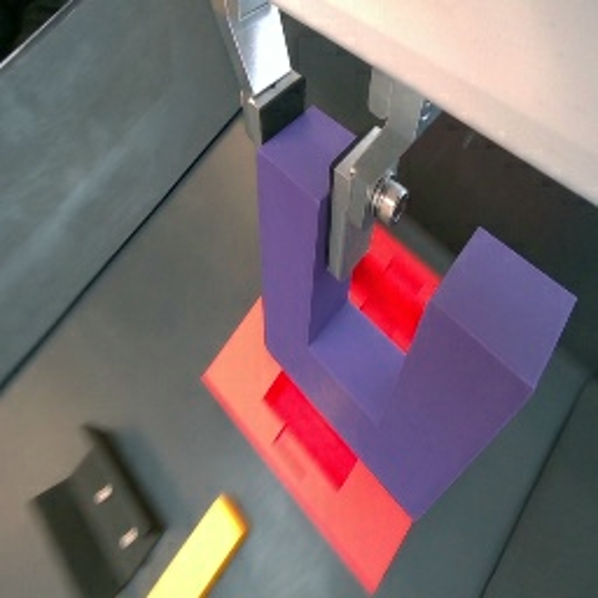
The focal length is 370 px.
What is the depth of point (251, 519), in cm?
40.0
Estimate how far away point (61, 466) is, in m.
0.440
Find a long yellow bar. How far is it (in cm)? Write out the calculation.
Location: (218, 533)
Edge pixels: (183, 544), (220, 569)
Span in pixels = √((220 − 183)² + (569 − 544)²) = 45 px
Physical span ≈ 4.2 cm
Depth = focal length × physical span / span in pixels = 370 × 4.2 / 45 = 34.5 cm
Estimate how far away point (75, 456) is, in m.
0.441
